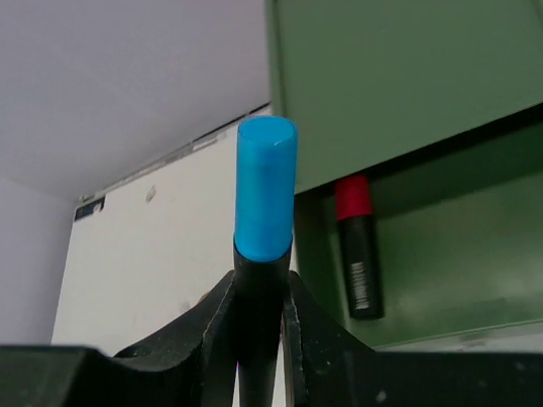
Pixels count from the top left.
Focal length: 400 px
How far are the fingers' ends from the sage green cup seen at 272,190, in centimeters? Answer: I'd need a view that shows the sage green cup, and this one doesn't.
Locate the pulled-out green drawer and estimate the distance from the camera (centimeters). Answer: 480,241, 25.2 cm
Find a red-capped highlighter and give the pixel. Answer: 358,241
distance from fingertips to the blue-capped highlighter seen at 263,191, in centimeters? Answer: That's about 6.0 cm.
